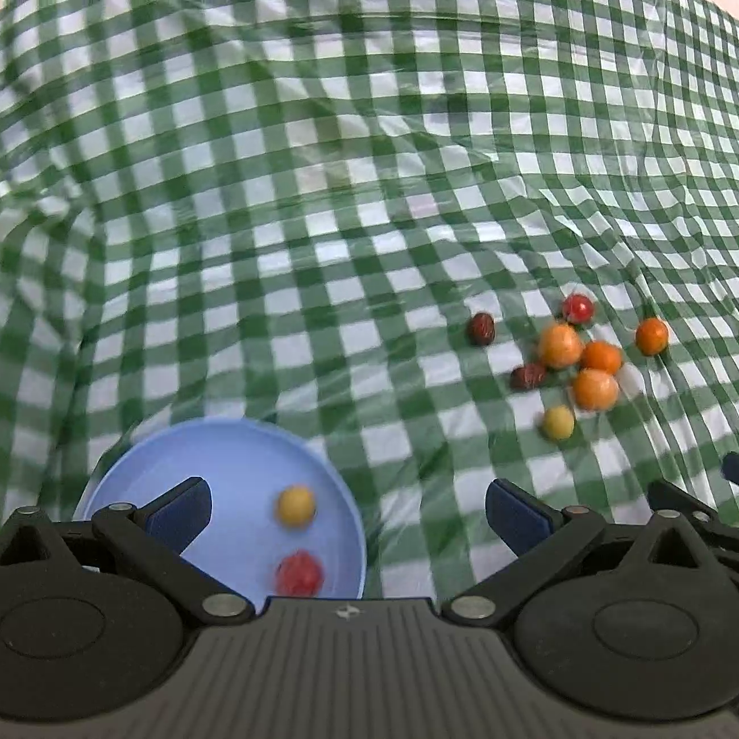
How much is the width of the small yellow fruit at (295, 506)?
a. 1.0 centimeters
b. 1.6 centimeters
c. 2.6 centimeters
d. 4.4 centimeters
c
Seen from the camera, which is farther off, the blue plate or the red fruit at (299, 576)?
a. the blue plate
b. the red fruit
a
